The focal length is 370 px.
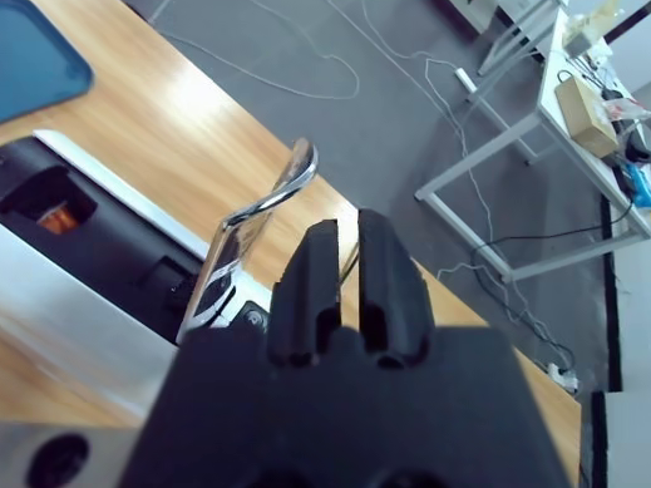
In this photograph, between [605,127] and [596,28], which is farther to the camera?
[596,28]

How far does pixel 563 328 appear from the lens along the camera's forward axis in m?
2.227

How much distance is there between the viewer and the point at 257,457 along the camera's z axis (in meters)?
0.045

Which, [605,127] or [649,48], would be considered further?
[649,48]

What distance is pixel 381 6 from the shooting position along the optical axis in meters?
2.548

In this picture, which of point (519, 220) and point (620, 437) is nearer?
point (620, 437)

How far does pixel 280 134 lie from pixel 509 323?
5.028ft

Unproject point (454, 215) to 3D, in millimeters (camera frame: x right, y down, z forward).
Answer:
(691, -155, 1960)

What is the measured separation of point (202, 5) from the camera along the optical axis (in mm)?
1690

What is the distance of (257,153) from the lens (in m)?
0.576

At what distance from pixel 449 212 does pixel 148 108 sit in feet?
5.544

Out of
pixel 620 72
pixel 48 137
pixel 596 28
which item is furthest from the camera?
pixel 620 72

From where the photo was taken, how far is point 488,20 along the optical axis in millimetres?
3278

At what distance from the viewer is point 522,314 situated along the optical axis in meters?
2.053

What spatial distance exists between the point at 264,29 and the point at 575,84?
1418 millimetres

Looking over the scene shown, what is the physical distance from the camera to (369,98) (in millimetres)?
2075

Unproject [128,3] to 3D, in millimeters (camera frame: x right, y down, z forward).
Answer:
(-776, -951, 1483)

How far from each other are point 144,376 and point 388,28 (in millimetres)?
2798

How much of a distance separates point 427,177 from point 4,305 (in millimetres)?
2054

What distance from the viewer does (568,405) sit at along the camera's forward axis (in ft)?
2.356

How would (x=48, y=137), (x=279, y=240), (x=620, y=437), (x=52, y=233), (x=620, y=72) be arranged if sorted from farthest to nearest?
(x=620, y=72) > (x=620, y=437) > (x=279, y=240) > (x=48, y=137) > (x=52, y=233)

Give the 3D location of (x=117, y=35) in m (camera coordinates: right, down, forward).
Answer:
(-0.291, -0.292, 0.529)

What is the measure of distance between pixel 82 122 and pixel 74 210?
11.66 inches
